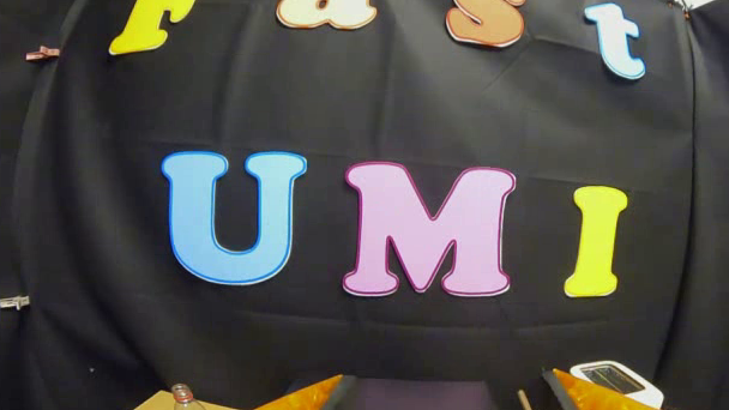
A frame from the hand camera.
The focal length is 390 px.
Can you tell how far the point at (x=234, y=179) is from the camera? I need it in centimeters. 85
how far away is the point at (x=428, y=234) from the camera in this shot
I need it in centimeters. 83
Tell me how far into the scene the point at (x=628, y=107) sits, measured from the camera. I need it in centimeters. 86
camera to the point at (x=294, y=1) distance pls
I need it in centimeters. 87
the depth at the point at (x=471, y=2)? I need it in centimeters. 88
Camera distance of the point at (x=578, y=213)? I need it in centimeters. 84
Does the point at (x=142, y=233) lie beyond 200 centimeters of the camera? no
